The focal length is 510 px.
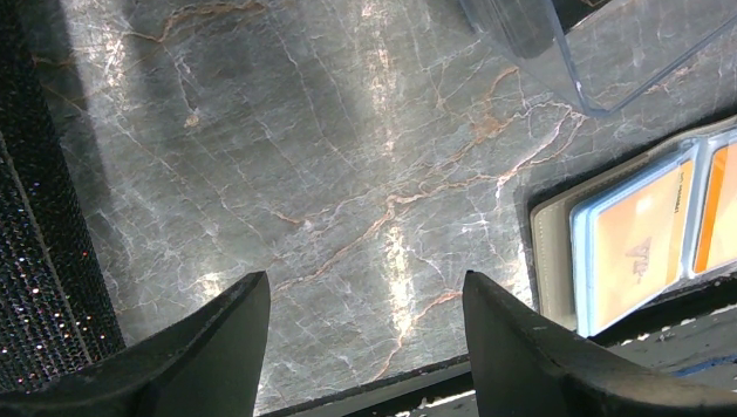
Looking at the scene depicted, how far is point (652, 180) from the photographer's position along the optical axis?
21.8 cm

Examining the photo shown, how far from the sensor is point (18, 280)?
0.430 feet

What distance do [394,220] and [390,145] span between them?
0.034m

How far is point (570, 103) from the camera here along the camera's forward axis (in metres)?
0.199

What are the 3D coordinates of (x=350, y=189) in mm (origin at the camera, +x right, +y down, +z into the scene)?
(-7, -7, 193)

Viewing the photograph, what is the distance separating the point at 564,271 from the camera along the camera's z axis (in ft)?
0.786

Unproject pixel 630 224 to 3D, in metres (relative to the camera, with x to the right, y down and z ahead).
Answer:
(0.119, 0.007, 0.227)

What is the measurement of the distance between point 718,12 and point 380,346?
0.201m

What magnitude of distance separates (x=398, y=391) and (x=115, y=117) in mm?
201

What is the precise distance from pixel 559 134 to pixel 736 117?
8.5cm

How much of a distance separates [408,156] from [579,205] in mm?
79

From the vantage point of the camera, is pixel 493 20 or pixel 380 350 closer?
pixel 493 20

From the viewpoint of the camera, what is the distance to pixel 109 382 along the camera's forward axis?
72 millimetres

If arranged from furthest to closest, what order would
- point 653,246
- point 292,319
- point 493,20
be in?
point 653,246
point 292,319
point 493,20

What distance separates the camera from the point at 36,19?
0.442 ft

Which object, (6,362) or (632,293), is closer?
(6,362)

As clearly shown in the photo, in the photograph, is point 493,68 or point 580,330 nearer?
point 493,68

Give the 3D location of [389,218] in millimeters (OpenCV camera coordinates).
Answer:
(9, 4, 206)

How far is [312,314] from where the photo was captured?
22.4 cm

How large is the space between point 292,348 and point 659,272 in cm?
19.2

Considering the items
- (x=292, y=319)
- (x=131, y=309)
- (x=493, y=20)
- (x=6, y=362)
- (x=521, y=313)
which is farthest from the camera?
(x=292, y=319)

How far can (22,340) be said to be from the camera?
0.142 meters

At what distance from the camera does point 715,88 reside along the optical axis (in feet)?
0.710
